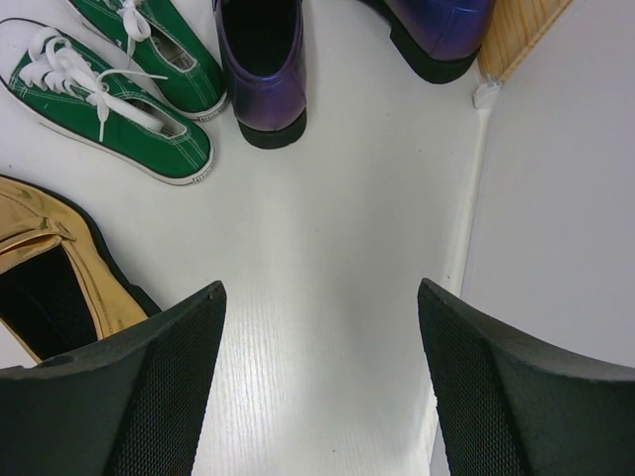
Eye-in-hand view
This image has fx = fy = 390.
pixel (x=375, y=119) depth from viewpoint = 425 mm
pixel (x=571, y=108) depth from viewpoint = 294 mm
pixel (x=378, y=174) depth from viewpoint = 414 mm
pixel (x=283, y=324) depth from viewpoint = 383 mm
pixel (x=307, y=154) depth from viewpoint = 415 mm
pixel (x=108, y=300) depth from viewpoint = 312 mm
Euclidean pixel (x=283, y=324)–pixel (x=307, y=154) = 179 mm
